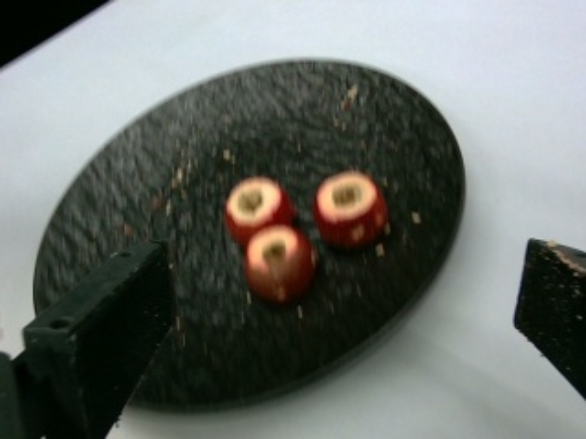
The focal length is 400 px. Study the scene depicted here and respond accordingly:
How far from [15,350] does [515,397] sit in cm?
22.3

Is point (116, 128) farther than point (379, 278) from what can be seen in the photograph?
Yes

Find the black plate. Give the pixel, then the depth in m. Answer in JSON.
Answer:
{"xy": [149, 183], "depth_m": 0.233}

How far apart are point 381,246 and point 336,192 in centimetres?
2.9

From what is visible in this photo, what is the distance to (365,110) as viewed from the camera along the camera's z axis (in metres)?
0.21

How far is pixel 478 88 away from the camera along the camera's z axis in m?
0.22

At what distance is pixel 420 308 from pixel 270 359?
0.06 m

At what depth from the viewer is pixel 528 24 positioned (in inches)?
9.72

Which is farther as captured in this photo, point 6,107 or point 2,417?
point 6,107

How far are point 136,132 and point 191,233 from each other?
91mm

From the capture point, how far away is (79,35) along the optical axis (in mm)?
451

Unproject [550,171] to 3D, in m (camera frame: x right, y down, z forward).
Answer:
(0.119, -0.022, 0.178)

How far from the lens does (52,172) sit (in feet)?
0.96

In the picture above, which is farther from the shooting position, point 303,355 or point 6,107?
point 6,107

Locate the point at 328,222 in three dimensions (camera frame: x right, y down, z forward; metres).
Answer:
(0.014, 0.001, 0.157)

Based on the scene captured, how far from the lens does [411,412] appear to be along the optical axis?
0.14 meters

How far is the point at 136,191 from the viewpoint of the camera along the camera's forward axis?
231mm

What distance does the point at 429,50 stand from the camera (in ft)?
0.85
